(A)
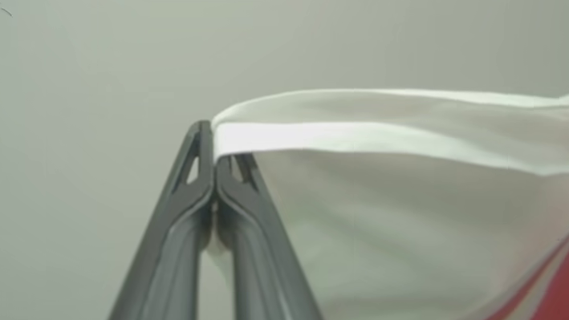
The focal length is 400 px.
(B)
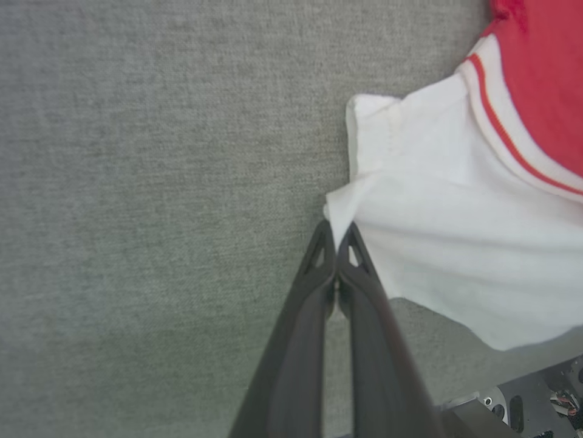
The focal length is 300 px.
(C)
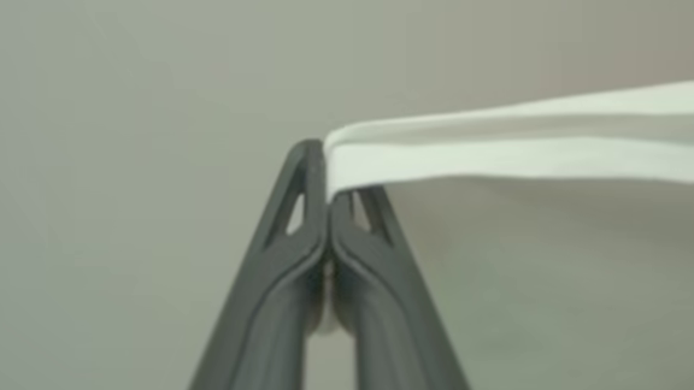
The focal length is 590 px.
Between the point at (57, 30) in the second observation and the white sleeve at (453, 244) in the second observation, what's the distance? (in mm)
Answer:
~154 millimetres
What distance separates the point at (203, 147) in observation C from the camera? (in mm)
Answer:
I'd say 275 millimetres.
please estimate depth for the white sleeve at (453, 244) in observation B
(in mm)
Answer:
About 111 millimetres.
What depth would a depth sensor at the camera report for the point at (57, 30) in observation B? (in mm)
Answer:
About 93 millimetres from the camera.
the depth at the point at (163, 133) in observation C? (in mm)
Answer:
Close to 272 millimetres.
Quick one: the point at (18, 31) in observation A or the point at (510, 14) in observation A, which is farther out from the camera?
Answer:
My answer is the point at (510, 14) in observation A.
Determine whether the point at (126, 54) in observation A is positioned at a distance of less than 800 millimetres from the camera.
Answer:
Yes
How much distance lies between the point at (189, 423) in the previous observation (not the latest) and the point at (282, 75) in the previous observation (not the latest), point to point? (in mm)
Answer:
approx 136 millimetres
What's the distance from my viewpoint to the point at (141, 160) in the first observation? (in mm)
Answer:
Estimated at 571 millimetres.
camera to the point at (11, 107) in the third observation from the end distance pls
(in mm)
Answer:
Maybe 511 millimetres.
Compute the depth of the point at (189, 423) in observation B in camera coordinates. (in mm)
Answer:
Close to 121 millimetres.
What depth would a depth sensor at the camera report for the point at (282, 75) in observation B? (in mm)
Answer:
Somewhere near 103 millimetres.
